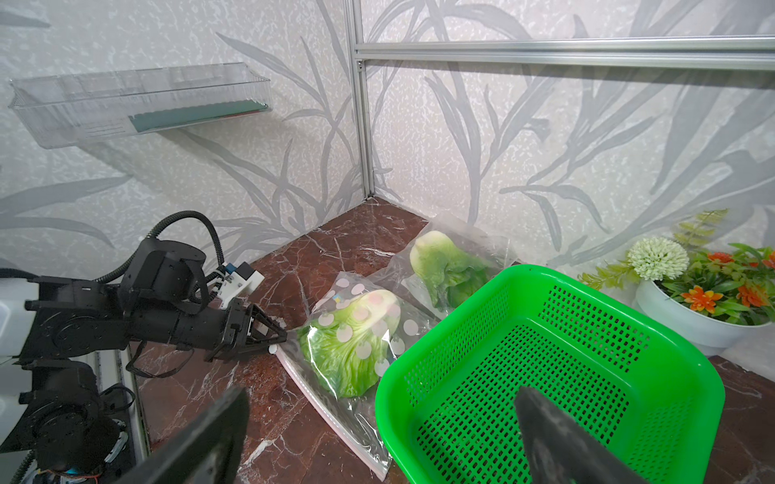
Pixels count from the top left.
the bag located at 361,328 from gripper fingertips (cm): 33.4
